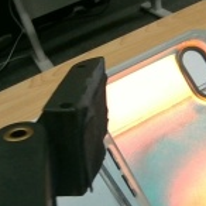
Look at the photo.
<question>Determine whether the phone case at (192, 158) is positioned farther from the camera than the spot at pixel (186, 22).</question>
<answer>No</answer>
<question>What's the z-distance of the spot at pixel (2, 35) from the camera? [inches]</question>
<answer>About 62.9 inches</answer>
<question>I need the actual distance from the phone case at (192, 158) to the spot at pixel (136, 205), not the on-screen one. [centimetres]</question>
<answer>About 3.2 centimetres</answer>
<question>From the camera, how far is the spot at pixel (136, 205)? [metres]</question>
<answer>About 0.117 metres</answer>
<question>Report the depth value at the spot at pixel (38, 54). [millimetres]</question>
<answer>About 1546 millimetres</answer>
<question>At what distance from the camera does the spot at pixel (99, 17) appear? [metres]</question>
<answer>About 1.858 metres</answer>
